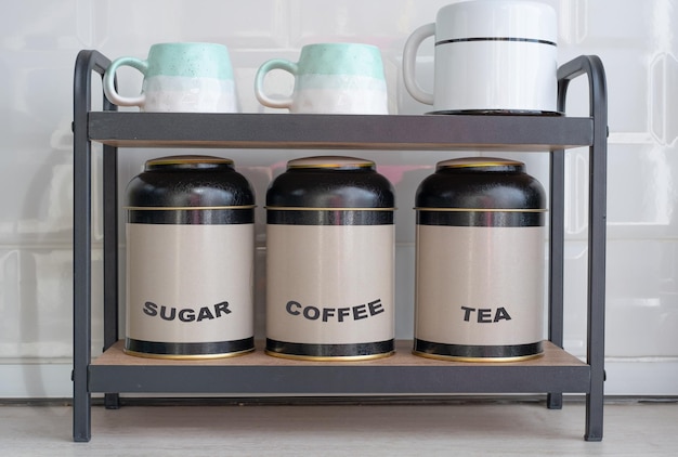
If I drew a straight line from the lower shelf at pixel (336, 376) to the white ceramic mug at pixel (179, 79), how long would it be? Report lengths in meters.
0.287 meters
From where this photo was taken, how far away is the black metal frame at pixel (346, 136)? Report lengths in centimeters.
114.8 centimeters
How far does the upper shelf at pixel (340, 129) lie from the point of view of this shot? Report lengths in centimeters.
114.8 centimeters
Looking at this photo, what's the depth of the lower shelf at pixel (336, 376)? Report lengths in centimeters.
116.7 centimeters
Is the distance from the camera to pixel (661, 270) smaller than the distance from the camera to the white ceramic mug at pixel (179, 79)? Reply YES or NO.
NO
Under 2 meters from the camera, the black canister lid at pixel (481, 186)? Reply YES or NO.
YES
